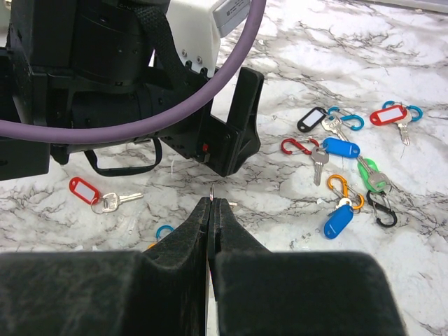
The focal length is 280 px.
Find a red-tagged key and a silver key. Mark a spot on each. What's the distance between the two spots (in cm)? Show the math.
Red-tagged key: pixel (394, 113), depth ≈ 38.0 cm
Silver key: pixel (320, 157), depth ≈ 36.1 cm
Difference in the image plane ≈ 12.6 cm
Depth difference = 38.0 - 36.1 = 1.9 cm
Straight-line distance = √(difference in the image plane² + depth difference²) = √(12.6² + 1.9²) = 12.7 cm
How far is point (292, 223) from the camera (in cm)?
33.0
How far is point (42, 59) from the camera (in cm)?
13.9
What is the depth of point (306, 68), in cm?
42.8
